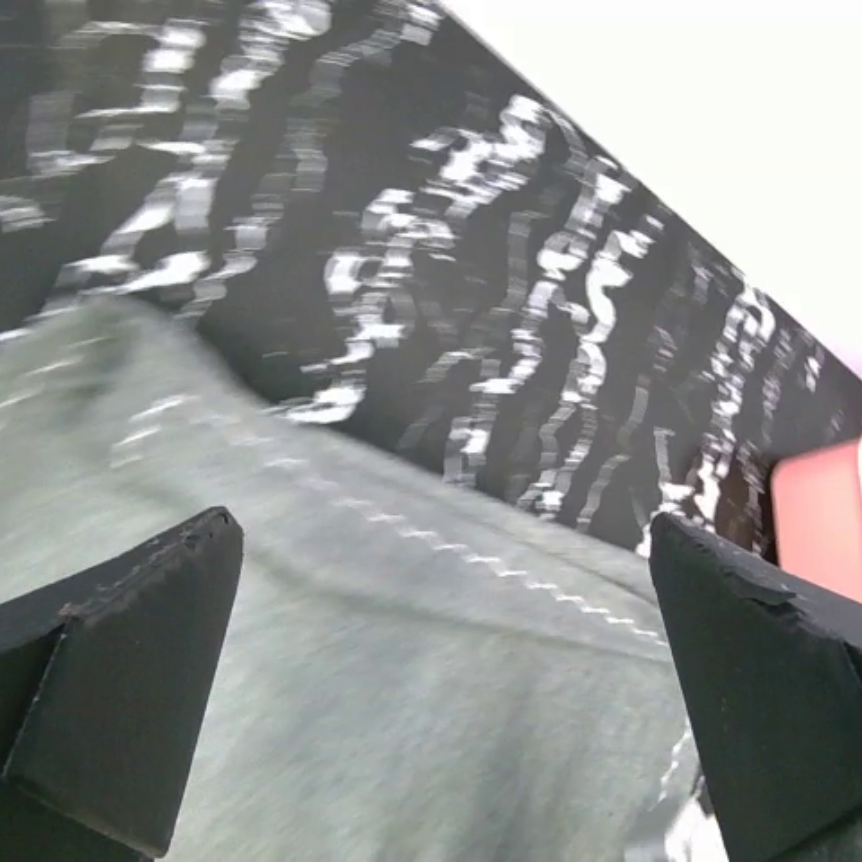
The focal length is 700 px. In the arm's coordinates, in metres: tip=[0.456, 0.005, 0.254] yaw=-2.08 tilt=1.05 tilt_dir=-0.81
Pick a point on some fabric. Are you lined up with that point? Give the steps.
Fabric: at (446, 683)
Going straight down, the gripper lands at: (236, 520)
Gap right in the picture ~ 0.123 m
Gap up in the picture ~ -0.094 m
Picture right, in the arm's axes = (cos(yaw), sin(yaw)) = (cos(-2.08), sin(-2.08)) = (-0.487, -0.873)
Picture up, in the arm's axes = (-sin(yaw), cos(yaw)) = (0.873, -0.487)
Move = gap right * picture right + gap up * picture up = 0.123 * (-0.487, -0.873) + (-0.094) * (0.873, -0.487) = (-0.142, -0.062) m
Goal = tip + move = (0.456, 0.005) + (-0.142, -0.062) = (0.314, -0.057) m
Distance to move = sqrt((-0.142)**2 + (-0.062)**2) = 0.155 m
Lined up (within 0.02 m)? 0.155 >= 0.02, so no
